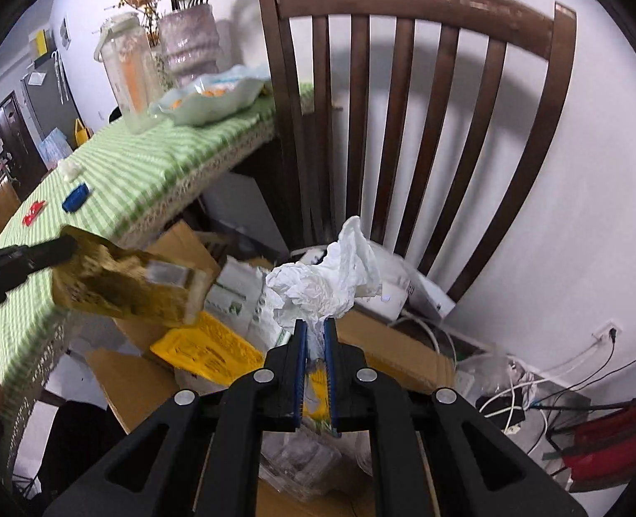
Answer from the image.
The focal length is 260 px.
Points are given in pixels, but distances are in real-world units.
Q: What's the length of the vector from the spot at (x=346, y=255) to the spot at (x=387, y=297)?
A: ~342 mm
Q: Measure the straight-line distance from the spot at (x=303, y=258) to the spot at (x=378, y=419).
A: ~460 mm
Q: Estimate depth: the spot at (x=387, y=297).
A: ~444 mm
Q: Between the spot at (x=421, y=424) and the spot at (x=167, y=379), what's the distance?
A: ~284 mm
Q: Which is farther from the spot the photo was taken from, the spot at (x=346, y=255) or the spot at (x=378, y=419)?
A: the spot at (x=346, y=255)
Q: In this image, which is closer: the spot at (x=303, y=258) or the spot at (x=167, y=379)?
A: the spot at (x=167, y=379)
